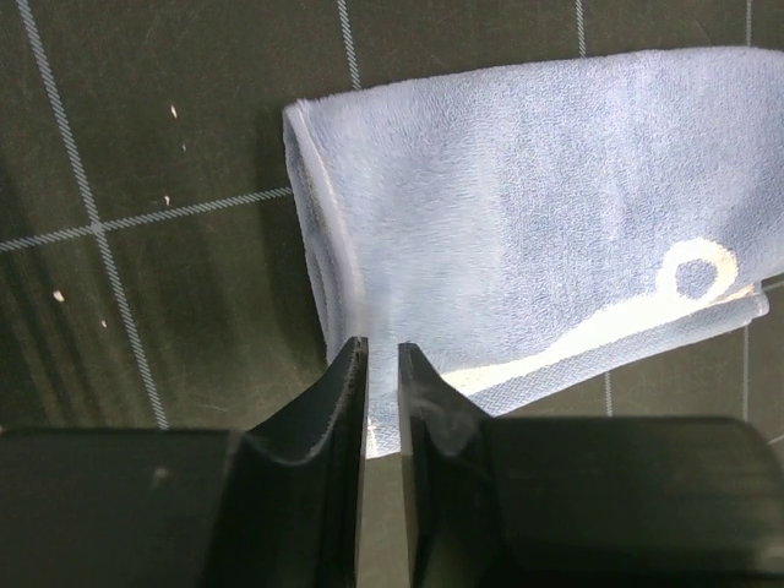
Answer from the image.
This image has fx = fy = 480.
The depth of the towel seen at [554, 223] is 20 cm.
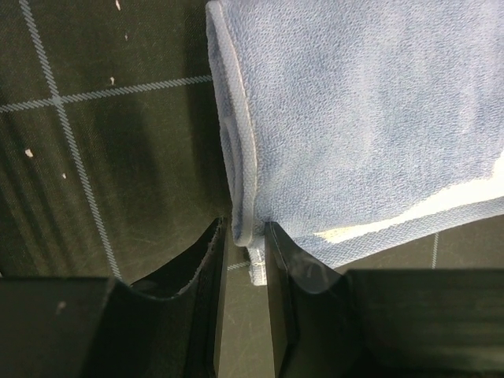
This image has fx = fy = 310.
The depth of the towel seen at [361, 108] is 15 cm.
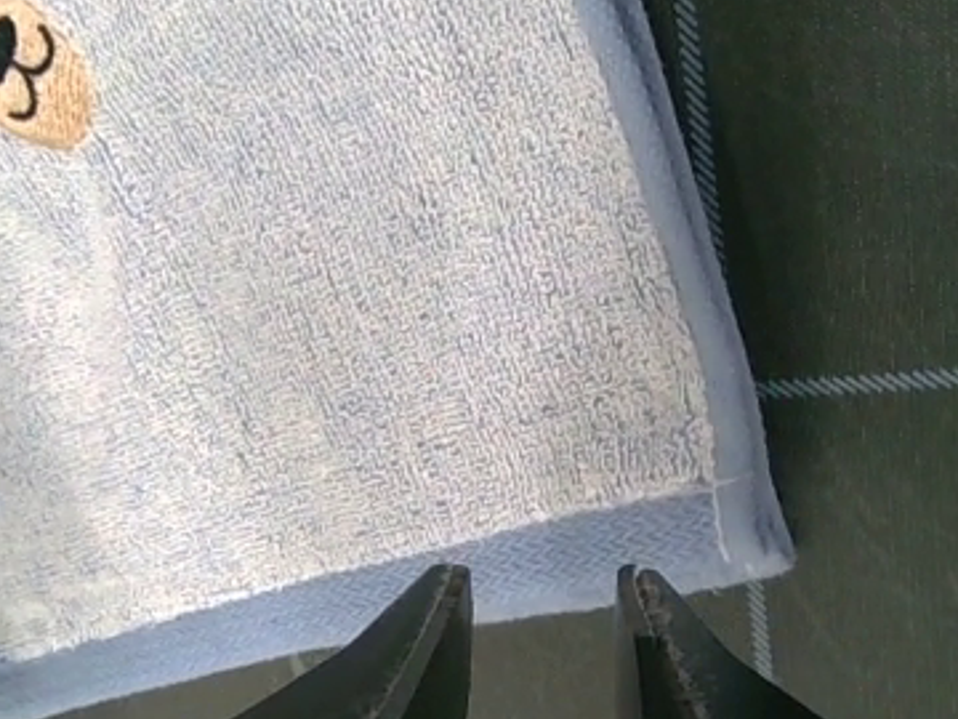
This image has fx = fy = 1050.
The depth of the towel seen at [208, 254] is 19 cm.
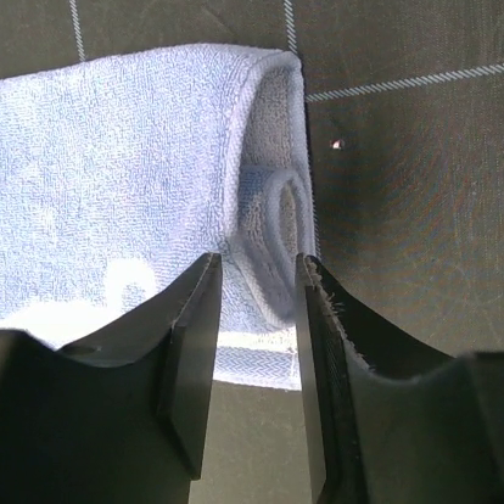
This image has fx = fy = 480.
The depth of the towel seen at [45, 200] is 20 cm.
